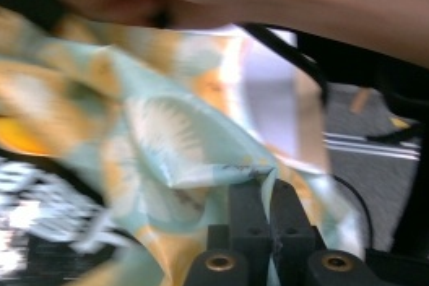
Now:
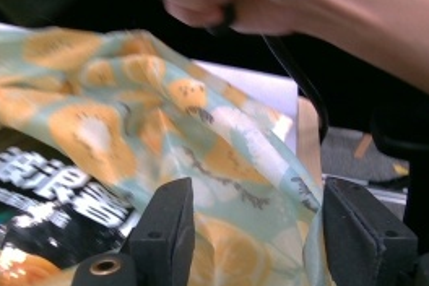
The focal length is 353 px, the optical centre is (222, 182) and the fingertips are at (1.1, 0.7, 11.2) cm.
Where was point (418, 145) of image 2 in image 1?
out of view
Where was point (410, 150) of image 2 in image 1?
[424, 106]
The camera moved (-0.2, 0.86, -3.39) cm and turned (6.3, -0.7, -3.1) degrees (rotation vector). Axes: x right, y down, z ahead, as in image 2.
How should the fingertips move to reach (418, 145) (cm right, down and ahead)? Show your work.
In image 1: out of view, so can't triangulate
Depth by eye ~ 31.7 cm
Right of the camera = (x - centre x) * depth / focal length = (418 - 222) * 31.7 / 353 = 17.6 cm
Down from the camera = (y - centre y) * depth / focal length = (145 - 182) * 31.7 / 353 = -3.3 cm
From the fingertips = (right, down, depth) - fingertips = (17.6, -3.3, 31.7) - (1.1, 0.7, 11.2) = (16.5, -4.0, 20.5) cm
Between the fingers? no
